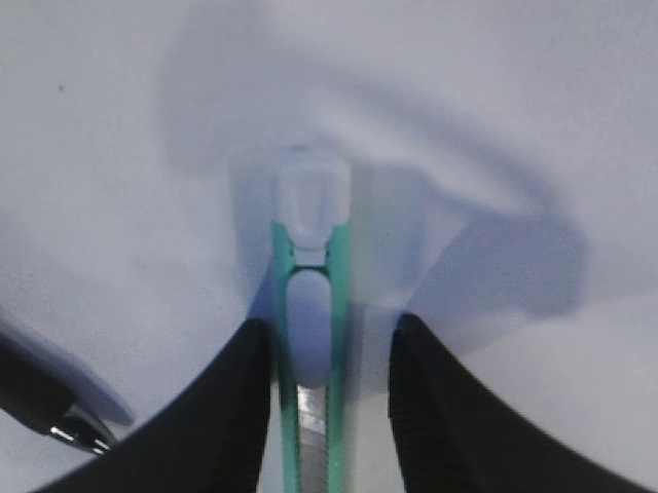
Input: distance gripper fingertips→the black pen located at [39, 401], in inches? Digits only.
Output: 2.7
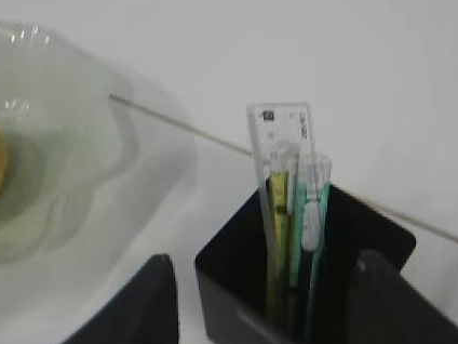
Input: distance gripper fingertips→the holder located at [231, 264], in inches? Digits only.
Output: 5.7
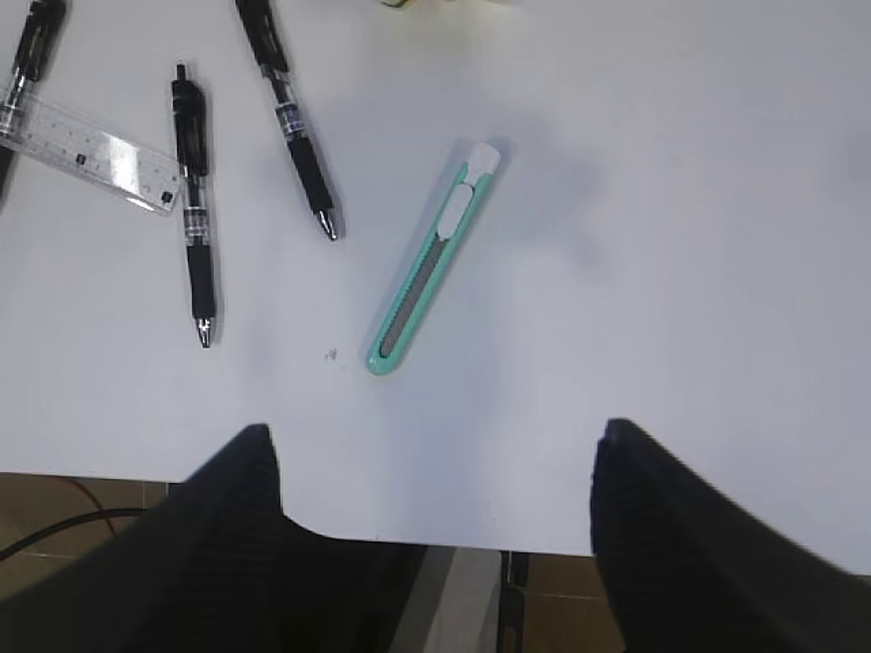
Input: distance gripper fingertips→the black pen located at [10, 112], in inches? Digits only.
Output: 14.1
